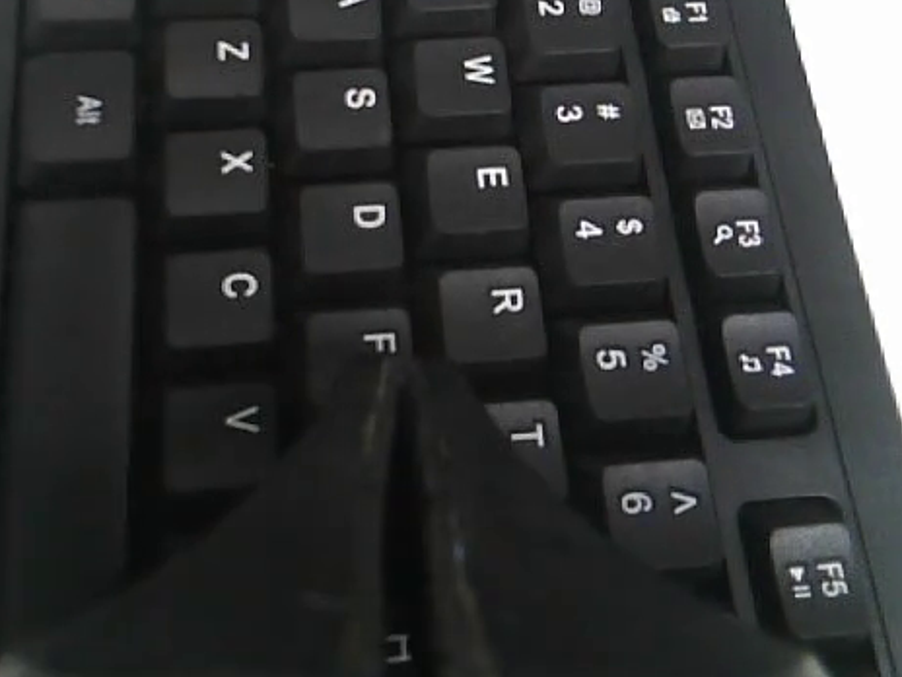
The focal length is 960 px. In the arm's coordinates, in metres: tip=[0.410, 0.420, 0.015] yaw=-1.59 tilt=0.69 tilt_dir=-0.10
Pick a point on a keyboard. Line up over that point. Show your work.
Keyboard: at (236, 74)
Going straight down, the gripper lands at: (394, 481)
Error right in the picture ≈ -0.025 m
Error up in the picture ≈ 0.060 m
Picture right, in the arm's axes = (cos(yaw), sin(yaw)) = (cos(-1.59), sin(-1.59)) = (-0.019, -1.000)
Picture up, in the arm's axes = (-sin(yaw), cos(yaw)) = (1.000, -0.019)
Move = error right · picture right + error up · picture up = -0.025 · (-0.019, -1.000) + 0.060 · (1.000, -0.019) = (0.060, 0.024) m
Target = tip + move = (0.410, 0.420) + (0.060, 0.024) = (0.470, 0.444) m
Length of the move = √(0.060² + 0.024²) = 0.065 m
Lined up before moving (within 0.02 m)? 0.065 ≥ 0.02, so no
